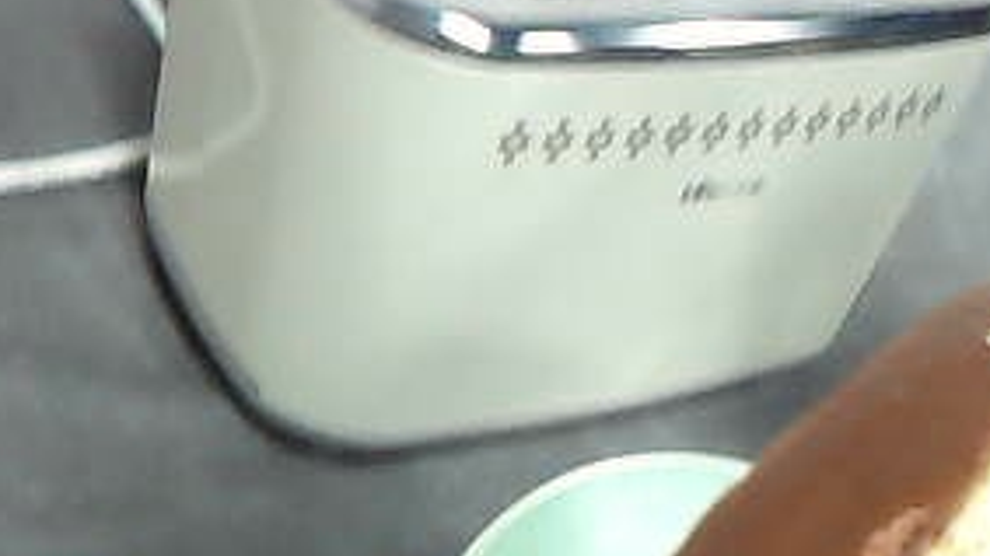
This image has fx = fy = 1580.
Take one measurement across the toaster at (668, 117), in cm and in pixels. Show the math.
Actual size ≈ 25.0 cm
Edges: (163, 82), (941, 137)
Apparent size = √((941 - 163)² + (137 - 82)²) = 780 px
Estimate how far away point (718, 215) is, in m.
0.49
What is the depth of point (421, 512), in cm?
52.5
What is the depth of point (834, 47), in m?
0.46
